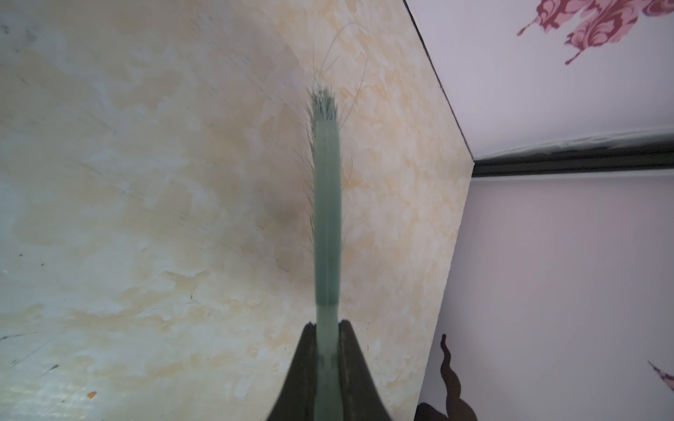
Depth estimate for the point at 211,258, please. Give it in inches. Somewhere near 7.0 in.
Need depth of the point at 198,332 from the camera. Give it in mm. Somewhere near 174 mm.
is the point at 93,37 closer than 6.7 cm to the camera no
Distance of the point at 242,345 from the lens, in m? Close to 0.195 m.
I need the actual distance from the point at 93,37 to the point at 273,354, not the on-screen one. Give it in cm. Approximately 24.9 cm.
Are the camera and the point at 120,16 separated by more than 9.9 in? no
